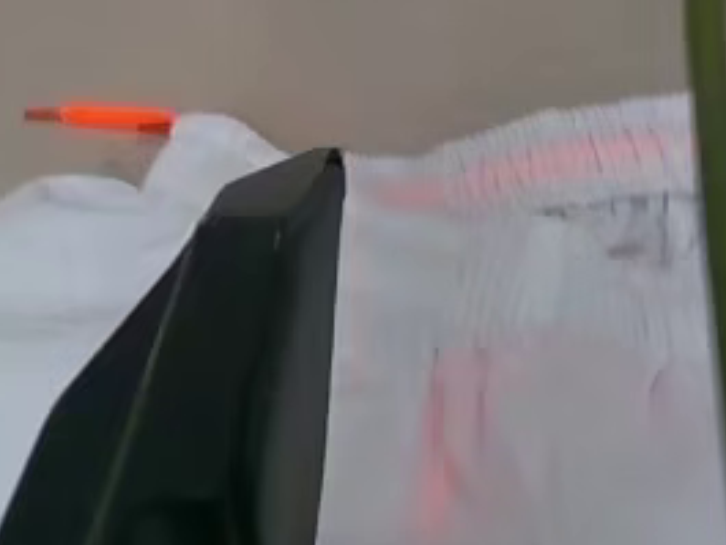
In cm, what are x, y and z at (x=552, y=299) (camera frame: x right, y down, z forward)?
(4.2, 0.6, 24.2)

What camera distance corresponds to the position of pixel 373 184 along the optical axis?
265mm

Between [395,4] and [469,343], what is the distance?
11.0 centimetres

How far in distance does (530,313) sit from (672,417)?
1.48 inches

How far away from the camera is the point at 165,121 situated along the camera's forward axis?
0.285m

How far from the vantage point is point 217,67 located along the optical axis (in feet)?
0.974

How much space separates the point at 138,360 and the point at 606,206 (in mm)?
202

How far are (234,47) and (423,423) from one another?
12.7 cm

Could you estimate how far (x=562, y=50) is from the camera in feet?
0.935

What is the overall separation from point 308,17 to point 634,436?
0.148 metres

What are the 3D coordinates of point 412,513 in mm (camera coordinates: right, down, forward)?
(10, 47, 220)

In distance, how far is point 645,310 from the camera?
240 millimetres

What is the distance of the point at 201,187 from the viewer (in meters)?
0.252

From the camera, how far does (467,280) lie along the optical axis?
246mm

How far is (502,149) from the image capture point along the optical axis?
0.269 m

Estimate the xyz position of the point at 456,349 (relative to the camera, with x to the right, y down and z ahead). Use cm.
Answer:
(2.0, 1.6, 23.8)

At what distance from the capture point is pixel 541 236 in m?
0.252

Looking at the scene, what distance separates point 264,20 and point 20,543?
0.826 feet
